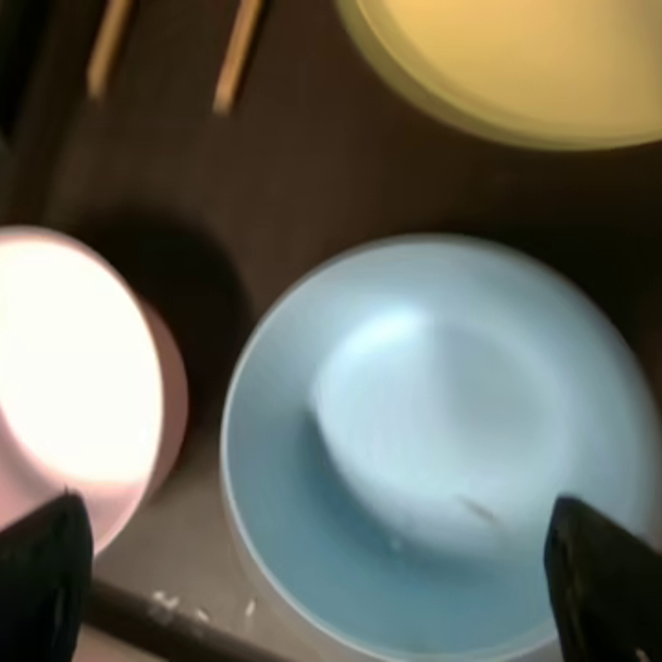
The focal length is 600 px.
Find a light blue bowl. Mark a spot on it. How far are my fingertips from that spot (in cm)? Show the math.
Where the fingertips would meet: at (309, 547), depth ~ 9.5 cm
Light blue bowl: at (440, 401), depth ~ 21.3 cm
Forward = object depth - fingertip depth = 21.3 - 9.5 = 11.8 cm
Right of the fingertips ~ 4.6 cm
Down from the fingertips ~ -0.9 cm
Distance = sqrt(forward**2 + right**2 + down**2) = sqrt(11.8**2 + 4.6**2 + (-0.9)**2) = 12.7 cm
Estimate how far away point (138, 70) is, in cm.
25.5
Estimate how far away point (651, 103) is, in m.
0.20
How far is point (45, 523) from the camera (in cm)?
8.1
